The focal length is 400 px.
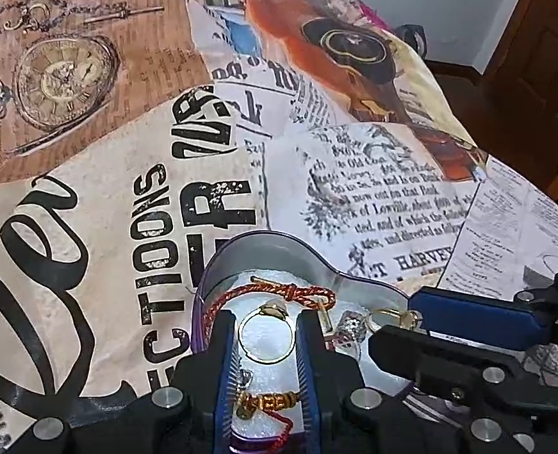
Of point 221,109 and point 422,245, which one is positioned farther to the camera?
point 221,109

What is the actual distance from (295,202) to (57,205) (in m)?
0.146

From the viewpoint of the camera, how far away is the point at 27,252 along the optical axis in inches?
7.26

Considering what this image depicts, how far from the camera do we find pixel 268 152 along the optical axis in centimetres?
24.1

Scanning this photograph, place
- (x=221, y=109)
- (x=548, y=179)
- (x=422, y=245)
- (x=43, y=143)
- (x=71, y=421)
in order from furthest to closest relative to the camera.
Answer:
1. (x=548, y=179)
2. (x=43, y=143)
3. (x=221, y=109)
4. (x=422, y=245)
5. (x=71, y=421)

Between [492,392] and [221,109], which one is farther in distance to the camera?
[221,109]

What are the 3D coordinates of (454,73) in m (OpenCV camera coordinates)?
(0.976, -0.844, 1.911)

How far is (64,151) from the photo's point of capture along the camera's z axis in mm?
332

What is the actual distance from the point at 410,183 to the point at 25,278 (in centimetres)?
24.8

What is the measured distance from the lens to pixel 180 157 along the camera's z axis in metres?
0.225

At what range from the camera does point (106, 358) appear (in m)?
0.157

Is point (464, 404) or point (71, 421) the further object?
point (71, 421)

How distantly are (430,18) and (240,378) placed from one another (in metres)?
1.931

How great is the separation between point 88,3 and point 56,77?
116 mm

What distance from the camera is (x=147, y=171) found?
0.731 ft

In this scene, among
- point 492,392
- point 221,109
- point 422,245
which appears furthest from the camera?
point 221,109

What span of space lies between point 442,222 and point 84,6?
1.527 feet

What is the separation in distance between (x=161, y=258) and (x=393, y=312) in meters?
0.110

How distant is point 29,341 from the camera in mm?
161

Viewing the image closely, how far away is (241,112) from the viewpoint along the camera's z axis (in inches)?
11.33

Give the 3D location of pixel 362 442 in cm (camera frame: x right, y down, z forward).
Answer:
(1.7, 4.3, 7.0)

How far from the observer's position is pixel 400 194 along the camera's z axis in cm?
25.4

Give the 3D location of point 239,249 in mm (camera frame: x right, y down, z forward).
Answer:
(-18, 10, 174)
